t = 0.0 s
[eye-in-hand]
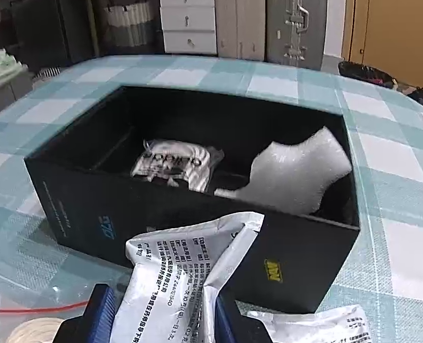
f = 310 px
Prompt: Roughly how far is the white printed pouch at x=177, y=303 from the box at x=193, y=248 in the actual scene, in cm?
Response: 2.3

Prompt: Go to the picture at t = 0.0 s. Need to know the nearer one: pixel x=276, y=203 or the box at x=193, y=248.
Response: box at x=193, y=248

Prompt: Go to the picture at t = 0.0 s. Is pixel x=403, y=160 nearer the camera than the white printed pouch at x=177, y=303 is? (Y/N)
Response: N

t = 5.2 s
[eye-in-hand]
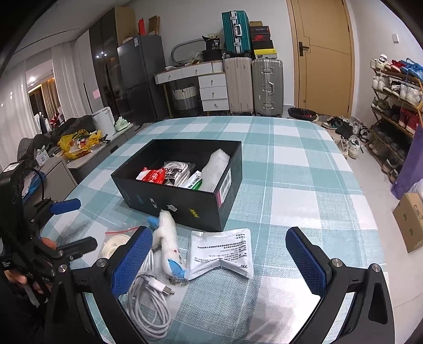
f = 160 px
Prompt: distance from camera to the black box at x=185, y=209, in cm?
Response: 19.2

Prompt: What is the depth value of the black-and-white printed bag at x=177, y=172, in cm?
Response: 27.4

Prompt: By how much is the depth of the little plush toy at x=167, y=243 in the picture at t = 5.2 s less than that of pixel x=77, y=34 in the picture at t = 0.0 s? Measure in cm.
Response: 187.0

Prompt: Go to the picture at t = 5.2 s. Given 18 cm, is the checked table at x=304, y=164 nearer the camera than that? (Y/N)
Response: N

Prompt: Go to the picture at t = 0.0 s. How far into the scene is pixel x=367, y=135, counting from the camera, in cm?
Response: 34.8

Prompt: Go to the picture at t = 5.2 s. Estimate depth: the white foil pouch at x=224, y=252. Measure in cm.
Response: 17.9

